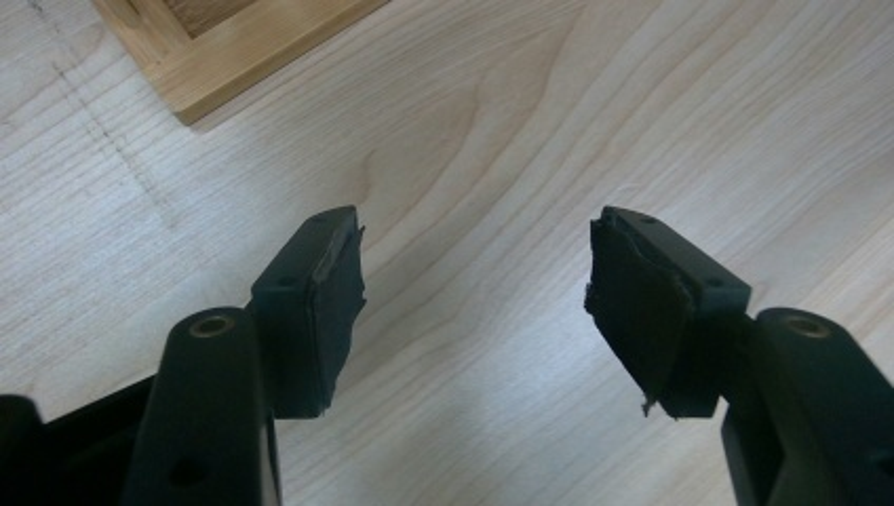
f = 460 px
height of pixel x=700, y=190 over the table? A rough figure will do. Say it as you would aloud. Zero centimetres.
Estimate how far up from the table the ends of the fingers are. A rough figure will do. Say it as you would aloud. Six centimetres.
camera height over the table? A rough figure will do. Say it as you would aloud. Seventeen centimetres.
